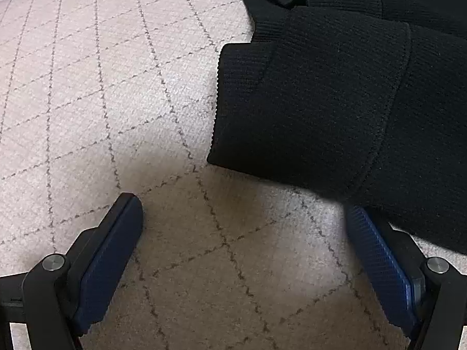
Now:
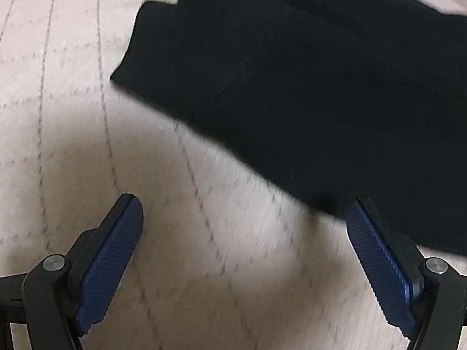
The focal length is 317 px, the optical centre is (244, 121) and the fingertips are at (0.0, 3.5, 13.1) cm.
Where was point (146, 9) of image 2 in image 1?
[227, 54]
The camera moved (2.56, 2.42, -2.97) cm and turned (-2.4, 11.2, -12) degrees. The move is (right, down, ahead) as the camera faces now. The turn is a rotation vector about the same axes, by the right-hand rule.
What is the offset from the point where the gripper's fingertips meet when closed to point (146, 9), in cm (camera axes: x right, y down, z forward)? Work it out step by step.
Same point in image 1: (227, 54)
Lens distortion: too large to triangulate
Estimated depth ≈ 17.9 cm
Right of the camera ≈ -6.0 cm
Down from the camera ≈ -6.9 cm
From the fingertips = (right, down, depth) − fingertips = (-6.0, -6.9, 17.9) − (0.0, 3.5, 13.1) = (-6.0, -10.4, 4.8) cm
Between the fingers? no
